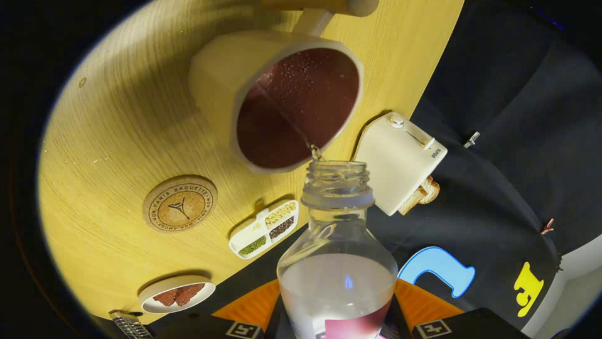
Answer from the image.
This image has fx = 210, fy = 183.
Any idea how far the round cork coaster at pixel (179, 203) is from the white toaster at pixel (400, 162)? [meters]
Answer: 0.356 meters
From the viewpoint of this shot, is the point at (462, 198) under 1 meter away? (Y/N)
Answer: Y
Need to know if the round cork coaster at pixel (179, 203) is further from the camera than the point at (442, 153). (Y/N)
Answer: N
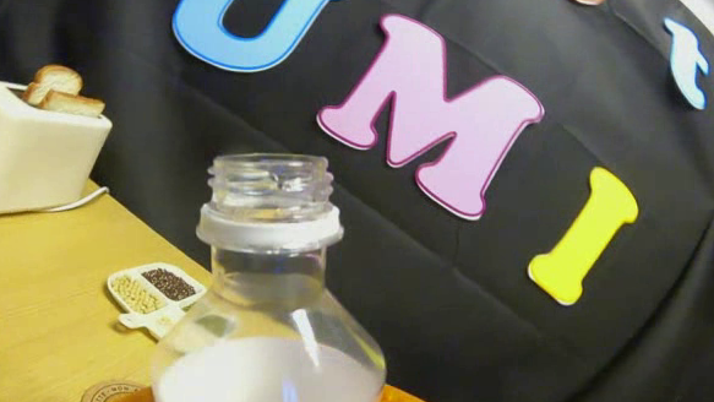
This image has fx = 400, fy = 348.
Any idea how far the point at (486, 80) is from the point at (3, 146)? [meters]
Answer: 0.755 meters
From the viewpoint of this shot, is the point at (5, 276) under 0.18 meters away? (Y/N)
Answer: N
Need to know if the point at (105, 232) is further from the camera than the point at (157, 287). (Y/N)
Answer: Y
